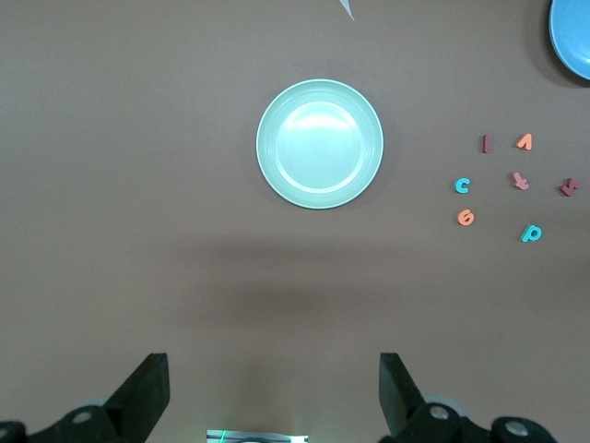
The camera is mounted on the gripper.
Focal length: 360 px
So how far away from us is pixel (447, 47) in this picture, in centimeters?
55.0 cm
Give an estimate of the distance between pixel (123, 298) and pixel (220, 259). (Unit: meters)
0.191 m
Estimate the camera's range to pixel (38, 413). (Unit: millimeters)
674 mm
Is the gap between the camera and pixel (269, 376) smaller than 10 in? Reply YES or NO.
NO
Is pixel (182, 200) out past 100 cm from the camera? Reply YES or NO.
NO
